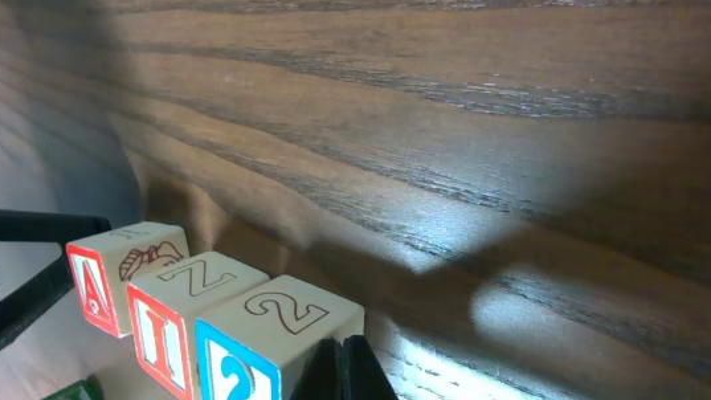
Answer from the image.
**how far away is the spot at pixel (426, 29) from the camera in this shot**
8.3 cm.

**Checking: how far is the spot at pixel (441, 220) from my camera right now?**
9.0 cm.

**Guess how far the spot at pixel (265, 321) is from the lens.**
9.8 cm.

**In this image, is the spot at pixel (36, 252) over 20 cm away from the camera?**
Yes.

